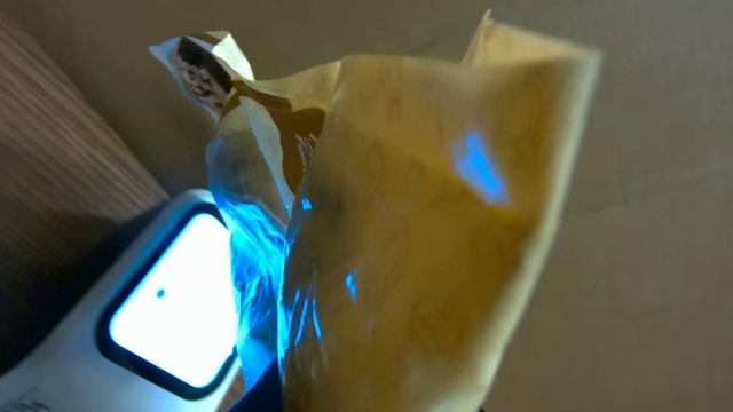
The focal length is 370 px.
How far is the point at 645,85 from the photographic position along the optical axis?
0.20 meters

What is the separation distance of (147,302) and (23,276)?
0.08 metres

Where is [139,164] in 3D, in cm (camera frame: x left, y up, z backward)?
(16.0, 2.9, -26.4)

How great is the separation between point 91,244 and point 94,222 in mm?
14

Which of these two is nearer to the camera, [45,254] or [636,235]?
[45,254]

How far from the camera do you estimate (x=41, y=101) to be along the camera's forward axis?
0.722 feet

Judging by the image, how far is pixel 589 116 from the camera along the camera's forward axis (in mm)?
216

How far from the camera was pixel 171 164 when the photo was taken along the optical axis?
11.15 inches

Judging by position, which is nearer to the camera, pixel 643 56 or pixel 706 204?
pixel 643 56

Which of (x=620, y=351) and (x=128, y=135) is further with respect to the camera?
(x=620, y=351)

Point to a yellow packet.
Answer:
(435, 206)

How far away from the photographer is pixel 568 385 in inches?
13.37

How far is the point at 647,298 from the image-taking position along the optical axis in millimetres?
276

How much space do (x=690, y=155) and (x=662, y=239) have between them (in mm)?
62

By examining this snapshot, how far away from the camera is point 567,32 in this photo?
0.645 ft

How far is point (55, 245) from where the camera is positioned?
0.20 metres

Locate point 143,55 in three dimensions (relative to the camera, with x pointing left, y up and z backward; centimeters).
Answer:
(14.5, 9.8, -24.3)

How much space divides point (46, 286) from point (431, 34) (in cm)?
24.6

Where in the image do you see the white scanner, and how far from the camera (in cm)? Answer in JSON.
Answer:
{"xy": [172, 303], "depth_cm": 16.9}
